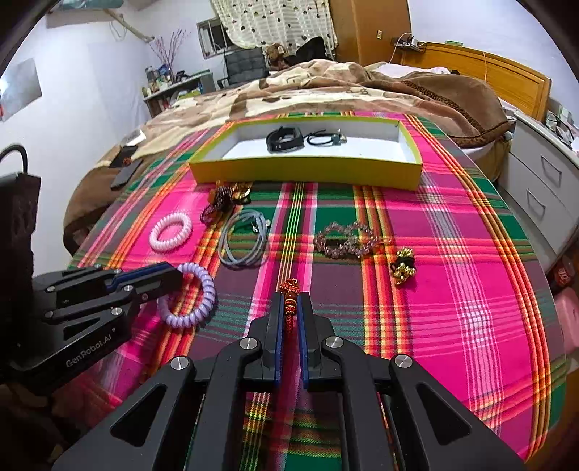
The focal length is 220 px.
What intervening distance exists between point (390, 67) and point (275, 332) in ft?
6.304

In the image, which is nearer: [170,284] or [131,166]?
[170,284]

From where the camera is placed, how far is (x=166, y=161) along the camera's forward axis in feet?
1.243

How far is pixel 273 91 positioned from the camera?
950mm

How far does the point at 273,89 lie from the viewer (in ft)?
3.120

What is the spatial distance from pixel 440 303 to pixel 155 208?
0.327 meters

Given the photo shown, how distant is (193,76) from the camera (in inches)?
68.25

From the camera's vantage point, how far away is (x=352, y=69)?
1.006 m

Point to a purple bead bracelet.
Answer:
(344, 241)

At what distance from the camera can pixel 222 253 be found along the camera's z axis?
188mm

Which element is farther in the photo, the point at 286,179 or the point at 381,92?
the point at 381,92

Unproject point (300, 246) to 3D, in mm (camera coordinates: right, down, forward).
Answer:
(10, 3, 180)

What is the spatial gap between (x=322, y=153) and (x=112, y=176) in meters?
0.701

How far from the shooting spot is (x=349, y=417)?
0.137ft

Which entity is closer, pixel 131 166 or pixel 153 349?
pixel 153 349

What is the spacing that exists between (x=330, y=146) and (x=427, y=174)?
0.458 feet

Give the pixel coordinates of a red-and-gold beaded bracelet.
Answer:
(289, 290)

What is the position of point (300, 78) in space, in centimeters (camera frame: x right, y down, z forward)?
(7.5, -98.4, 106.7)

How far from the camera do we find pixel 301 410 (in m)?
0.097
